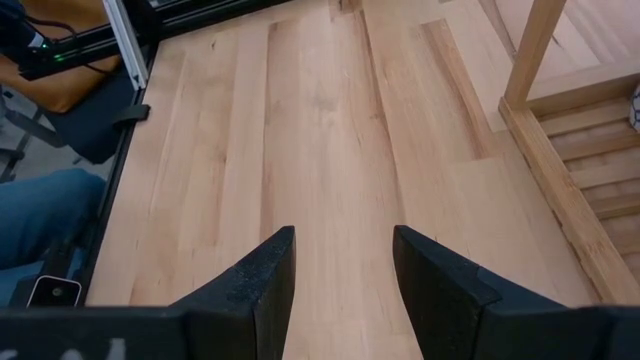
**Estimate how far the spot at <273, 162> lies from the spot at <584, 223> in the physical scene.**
Roughly 268 mm.

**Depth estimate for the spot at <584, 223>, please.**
Roughly 219 mm.

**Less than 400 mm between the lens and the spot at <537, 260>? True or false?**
True.

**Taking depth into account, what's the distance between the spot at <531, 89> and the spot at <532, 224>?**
Roughly 117 mm.

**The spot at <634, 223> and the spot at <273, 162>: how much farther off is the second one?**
Roughly 115 mm.

